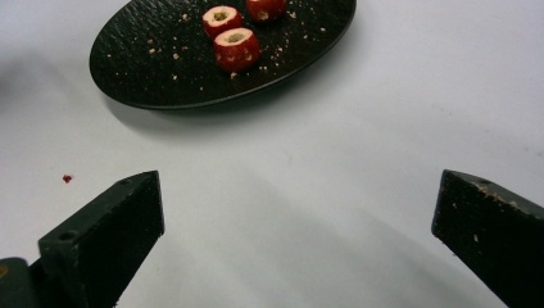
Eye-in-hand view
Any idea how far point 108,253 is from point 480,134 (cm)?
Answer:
16.5
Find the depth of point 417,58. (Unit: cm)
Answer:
17.8
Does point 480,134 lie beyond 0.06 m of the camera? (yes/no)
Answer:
yes
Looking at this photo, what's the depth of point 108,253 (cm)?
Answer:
6.3
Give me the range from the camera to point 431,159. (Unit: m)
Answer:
0.136
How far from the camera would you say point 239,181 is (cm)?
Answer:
14.9
